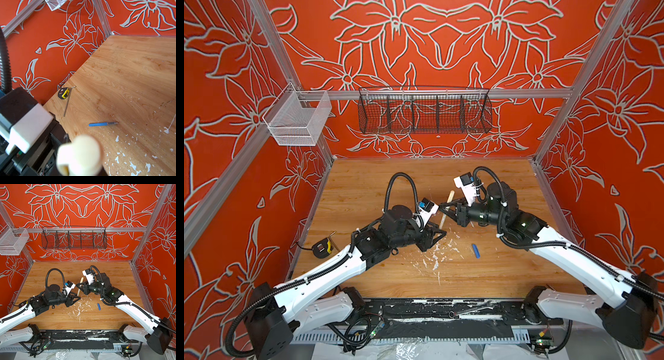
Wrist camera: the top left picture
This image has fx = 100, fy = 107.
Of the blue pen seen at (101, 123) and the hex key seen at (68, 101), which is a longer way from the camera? The hex key.
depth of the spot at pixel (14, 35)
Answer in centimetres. Around 47.3 cm.
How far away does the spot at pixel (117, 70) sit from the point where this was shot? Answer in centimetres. Around 53.0 cm.
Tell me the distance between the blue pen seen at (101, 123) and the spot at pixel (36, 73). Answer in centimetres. Around 49.4 cm.
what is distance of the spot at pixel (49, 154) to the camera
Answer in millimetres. Around 76 mm.
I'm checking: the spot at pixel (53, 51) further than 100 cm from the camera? No.
